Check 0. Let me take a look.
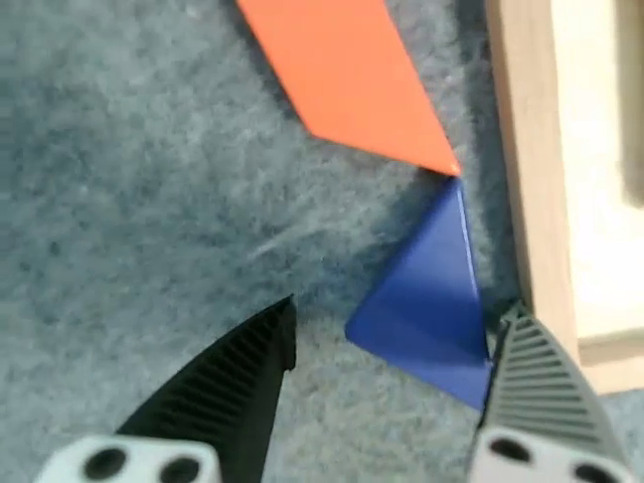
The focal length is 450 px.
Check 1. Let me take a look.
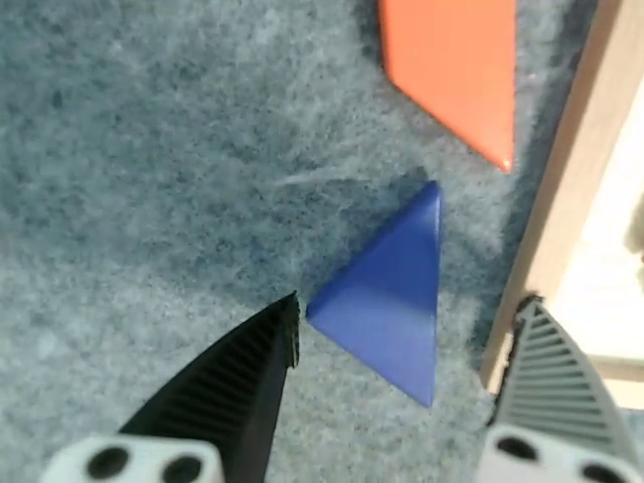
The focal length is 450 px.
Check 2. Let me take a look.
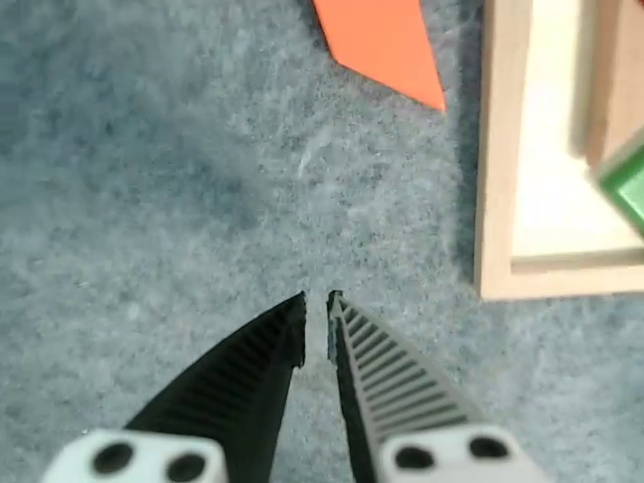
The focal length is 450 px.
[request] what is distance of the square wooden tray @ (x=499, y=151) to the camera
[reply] 13.4 cm
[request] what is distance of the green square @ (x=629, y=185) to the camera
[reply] 13.5 cm
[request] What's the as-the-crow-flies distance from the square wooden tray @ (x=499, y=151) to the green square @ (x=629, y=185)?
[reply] 4.1 cm
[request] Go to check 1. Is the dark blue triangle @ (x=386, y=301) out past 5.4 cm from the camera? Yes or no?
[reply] yes
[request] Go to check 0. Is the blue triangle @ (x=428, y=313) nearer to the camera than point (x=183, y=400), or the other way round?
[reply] point (x=183, y=400)
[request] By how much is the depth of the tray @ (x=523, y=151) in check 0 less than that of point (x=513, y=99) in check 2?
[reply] 3.1 cm
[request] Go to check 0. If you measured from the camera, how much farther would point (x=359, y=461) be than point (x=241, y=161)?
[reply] 2.7 cm
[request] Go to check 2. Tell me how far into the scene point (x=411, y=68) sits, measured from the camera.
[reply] 12.6 cm
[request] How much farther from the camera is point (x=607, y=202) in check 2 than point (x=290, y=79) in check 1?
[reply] 4.4 cm
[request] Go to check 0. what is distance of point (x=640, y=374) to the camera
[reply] 11.3 cm
